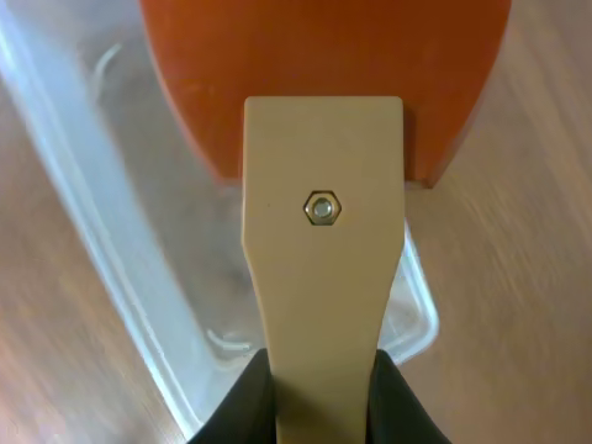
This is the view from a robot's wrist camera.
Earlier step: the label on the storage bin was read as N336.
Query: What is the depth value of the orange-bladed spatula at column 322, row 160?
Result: Approx. 7.1 cm.
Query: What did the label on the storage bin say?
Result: The label on the storage bin said N336.
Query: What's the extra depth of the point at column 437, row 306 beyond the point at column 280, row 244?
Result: Approx. 31.1 cm.
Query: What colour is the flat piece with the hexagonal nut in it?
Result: Tan or beige.
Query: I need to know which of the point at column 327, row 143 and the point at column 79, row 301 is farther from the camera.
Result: The point at column 79, row 301.
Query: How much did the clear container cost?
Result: I can't tell its price from the photo.
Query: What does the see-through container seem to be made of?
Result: It seems to be made of clear plastic.
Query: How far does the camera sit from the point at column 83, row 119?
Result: Approx. 33.5 cm.
